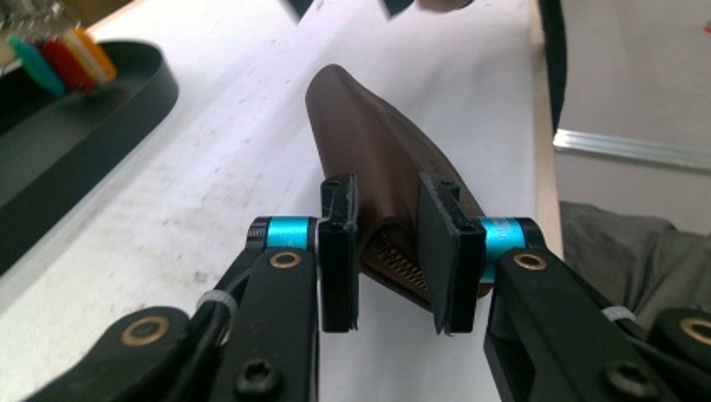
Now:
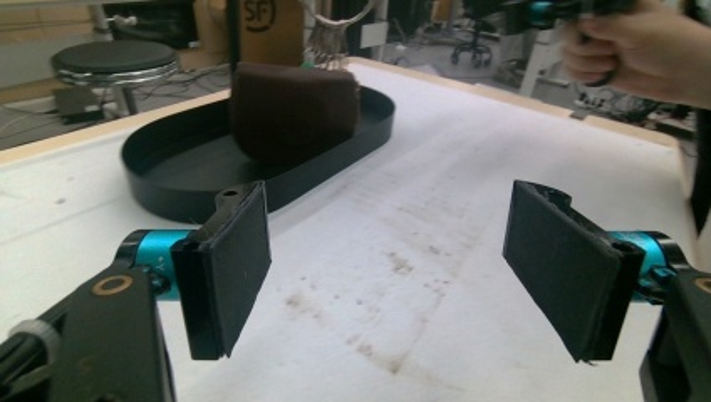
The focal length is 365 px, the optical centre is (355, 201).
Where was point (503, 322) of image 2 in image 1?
hidden
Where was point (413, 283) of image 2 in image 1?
hidden
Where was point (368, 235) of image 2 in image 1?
[112, 286]
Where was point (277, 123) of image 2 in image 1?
out of view
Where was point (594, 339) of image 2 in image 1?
on the gripper
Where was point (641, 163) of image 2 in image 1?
[488, 31]
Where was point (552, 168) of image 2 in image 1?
[379, 78]
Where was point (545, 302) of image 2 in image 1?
on the gripper
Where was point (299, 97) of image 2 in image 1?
out of view
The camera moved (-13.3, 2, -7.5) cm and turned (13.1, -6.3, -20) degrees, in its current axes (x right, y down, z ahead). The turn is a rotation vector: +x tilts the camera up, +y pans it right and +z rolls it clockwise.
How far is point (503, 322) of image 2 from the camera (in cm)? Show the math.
Match in image 1: hidden, so can't triangulate
Estimated depth ≈ 21.4 cm
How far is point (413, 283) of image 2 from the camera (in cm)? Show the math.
Match in image 1: hidden, so can't triangulate
Estimated depth ≈ 23.5 cm
